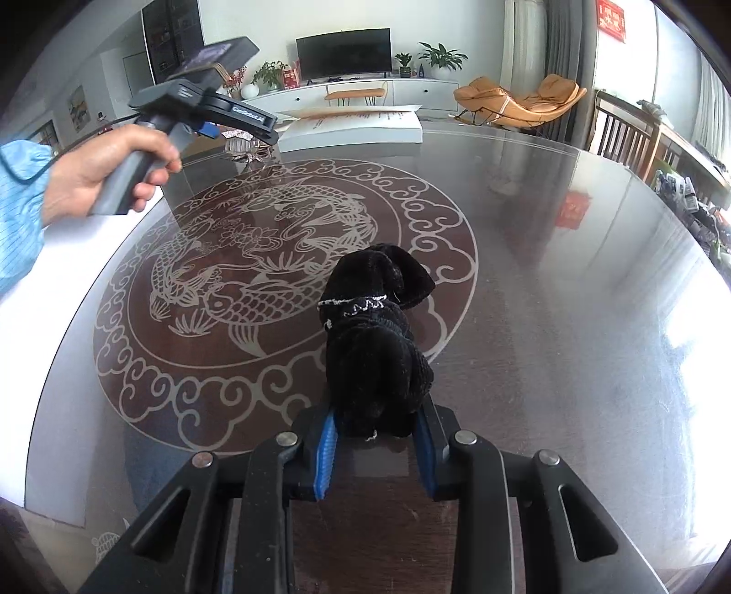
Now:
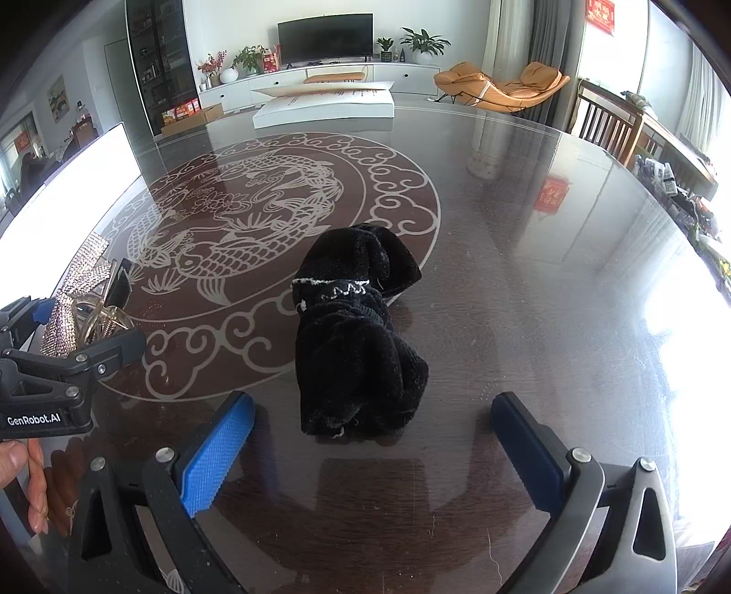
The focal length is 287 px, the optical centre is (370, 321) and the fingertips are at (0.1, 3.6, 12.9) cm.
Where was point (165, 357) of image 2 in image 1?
[198, 406]
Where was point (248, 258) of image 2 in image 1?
[282, 304]
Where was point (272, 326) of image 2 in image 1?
[311, 383]
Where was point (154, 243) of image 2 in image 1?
[180, 277]
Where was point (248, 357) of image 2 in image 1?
[287, 415]
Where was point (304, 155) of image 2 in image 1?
[334, 185]
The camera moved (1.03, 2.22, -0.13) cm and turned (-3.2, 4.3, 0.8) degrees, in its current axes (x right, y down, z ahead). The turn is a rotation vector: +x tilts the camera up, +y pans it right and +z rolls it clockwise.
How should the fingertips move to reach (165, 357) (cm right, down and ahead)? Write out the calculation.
Match in image 1: (198, 406)
Lens distortion: too large to triangulate
Estimated depth: about 13.3 cm
Right of the camera: about -11.8 cm
Down from the camera: about 2.0 cm
From the fingertips = (right, down, depth) - fingertips = (-11.8, 2.0, 13.3) - (0.1, 3.6, 12.9) = (-11.9, -1.6, 0.4) cm
Between the fingers? no
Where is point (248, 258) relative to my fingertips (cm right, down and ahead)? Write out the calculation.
Match in image 1: (282, 304)
Lens distortion: too large to triangulate
Estimated depth: about 17.4 cm
Right of the camera: about -8.0 cm
Down from the camera: about -4.2 cm
From the fingertips = (right, down, depth) - fingertips = (-8.0, -4.2, 17.4) - (0.1, 3.6, 12.9) = (-8.1, -7.8, 4.5) cm
Between the fingers? no
